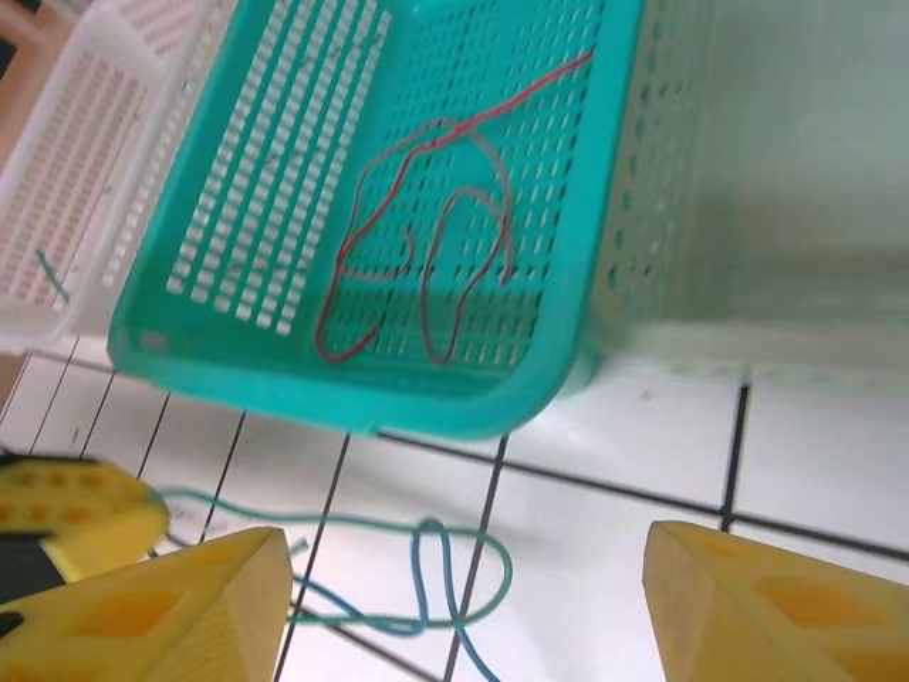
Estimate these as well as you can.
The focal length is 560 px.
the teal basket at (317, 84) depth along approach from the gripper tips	340 millimeters.
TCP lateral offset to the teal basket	94 millimeters left.
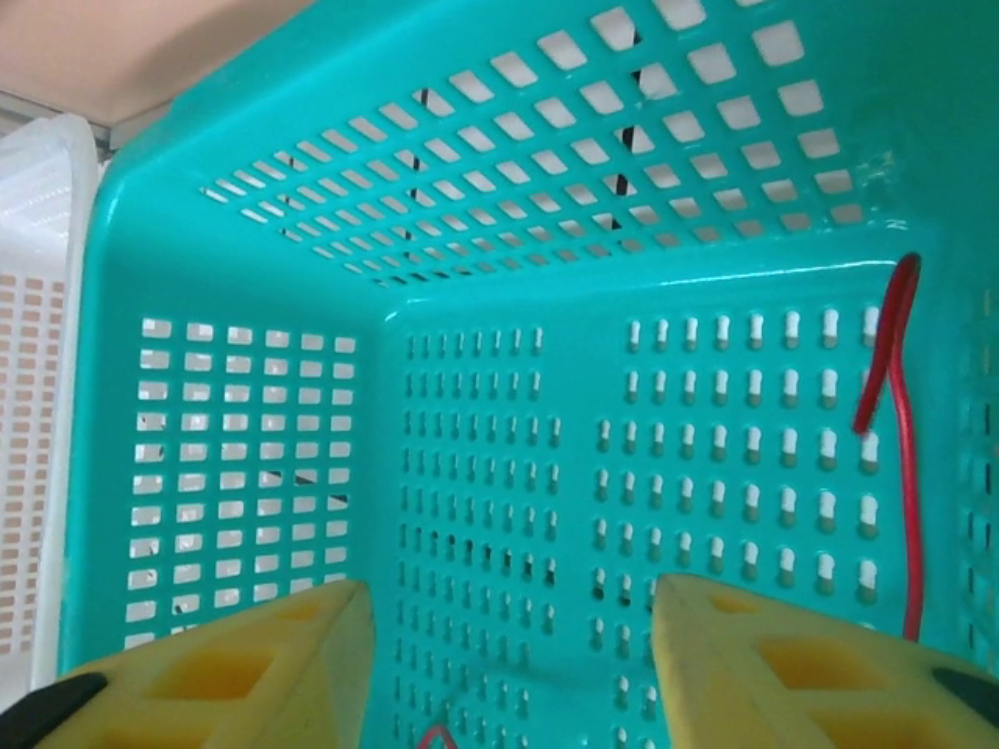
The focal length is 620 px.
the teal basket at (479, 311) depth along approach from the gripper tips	147 millimeters.
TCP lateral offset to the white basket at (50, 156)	195 millimeters left.
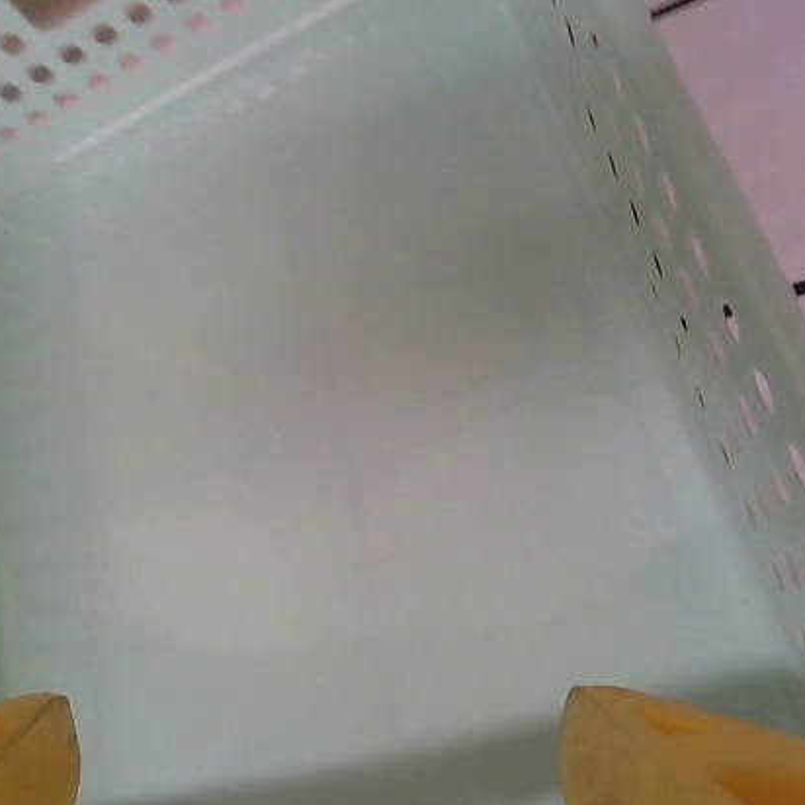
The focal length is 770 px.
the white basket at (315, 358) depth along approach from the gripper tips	167 millimeters.
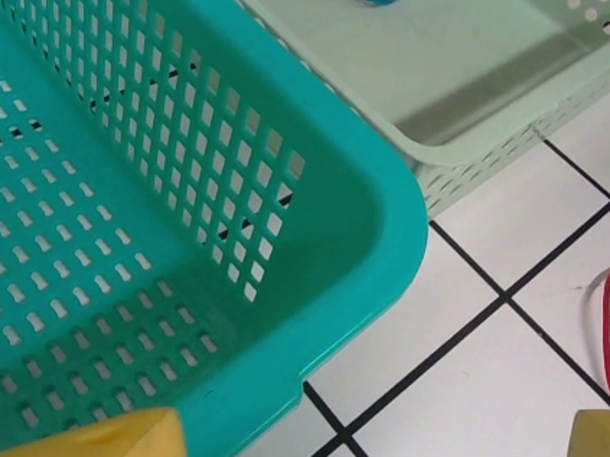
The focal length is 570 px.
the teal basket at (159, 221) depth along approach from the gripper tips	153 millimeters.
